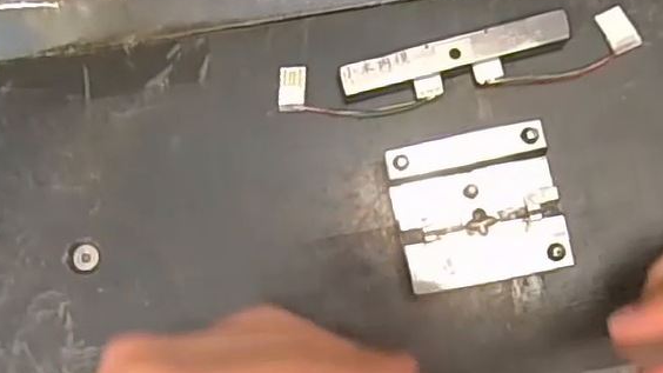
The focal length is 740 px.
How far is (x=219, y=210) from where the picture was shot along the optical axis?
12.96 inches

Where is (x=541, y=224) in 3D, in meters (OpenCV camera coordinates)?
(0.082, 0.015, 0.292)

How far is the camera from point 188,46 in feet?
1.110

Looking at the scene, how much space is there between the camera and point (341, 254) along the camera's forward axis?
1.057ft

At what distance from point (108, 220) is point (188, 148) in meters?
0.049

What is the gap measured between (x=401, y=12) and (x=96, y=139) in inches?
5.88

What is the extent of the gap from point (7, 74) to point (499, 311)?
0.811 feet

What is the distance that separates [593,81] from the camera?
0.323 m

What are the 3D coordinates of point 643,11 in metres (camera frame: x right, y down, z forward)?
(0.134, -0.075, 0.324)

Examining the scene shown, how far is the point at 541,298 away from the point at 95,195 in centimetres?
20.1

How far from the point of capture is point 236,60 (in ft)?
1.101

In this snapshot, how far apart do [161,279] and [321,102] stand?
0.106 metres

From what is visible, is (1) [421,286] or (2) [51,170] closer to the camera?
(1) [421,286]

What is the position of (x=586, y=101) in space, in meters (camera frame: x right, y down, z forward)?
(0.110, -0.036, 0.322)

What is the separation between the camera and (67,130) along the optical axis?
338 mm

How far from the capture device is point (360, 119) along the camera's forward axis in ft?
1.057

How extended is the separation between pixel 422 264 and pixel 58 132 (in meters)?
0.177

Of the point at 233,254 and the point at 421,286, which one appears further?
the point at 233,254

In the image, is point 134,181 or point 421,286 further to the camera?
point 134,181

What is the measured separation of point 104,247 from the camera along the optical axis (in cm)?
33.0

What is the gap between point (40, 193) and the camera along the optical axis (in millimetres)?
336
